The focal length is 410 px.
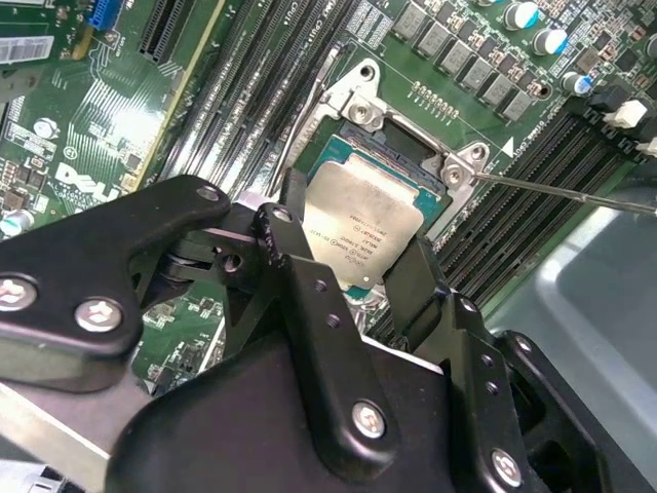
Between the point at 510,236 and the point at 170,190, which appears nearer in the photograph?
the point at 170,190

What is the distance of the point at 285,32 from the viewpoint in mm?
144

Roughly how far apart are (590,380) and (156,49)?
0.198 meters

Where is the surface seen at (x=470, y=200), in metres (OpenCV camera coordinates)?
(0.063, -0.019, 0.179)

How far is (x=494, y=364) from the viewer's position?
93 mm

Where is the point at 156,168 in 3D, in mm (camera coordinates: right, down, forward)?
(-69, -31, 164)

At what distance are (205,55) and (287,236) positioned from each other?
2.73 inches

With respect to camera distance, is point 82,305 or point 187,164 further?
point 187,164

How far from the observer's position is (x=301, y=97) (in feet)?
0.509

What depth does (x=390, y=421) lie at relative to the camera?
0.063 metres

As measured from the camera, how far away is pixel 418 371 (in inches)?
3.46

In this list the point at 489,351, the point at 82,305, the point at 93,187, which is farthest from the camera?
the point at 93,187

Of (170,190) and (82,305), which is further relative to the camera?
(170,190)

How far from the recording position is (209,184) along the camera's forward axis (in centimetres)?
10.9

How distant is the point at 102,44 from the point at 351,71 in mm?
91

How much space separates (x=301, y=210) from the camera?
0.409ft

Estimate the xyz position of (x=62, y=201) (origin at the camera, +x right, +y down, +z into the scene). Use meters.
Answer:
(-0.113, -0.018, 0.172)

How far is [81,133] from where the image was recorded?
0.522 feet

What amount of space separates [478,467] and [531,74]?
0.146 metres

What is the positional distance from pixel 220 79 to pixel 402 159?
3.04 inches

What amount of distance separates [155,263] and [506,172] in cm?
14.7

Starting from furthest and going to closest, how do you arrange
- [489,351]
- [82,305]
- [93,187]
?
[93,187] > [489,351] > [82,305]

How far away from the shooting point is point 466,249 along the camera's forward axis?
0.189 metres
